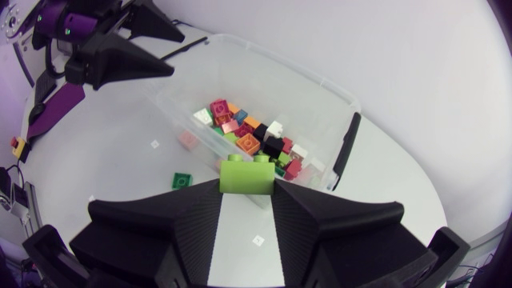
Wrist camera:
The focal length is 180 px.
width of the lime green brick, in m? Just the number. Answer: 0.02
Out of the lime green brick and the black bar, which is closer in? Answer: lime green brick
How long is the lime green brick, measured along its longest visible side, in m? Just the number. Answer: 0.03
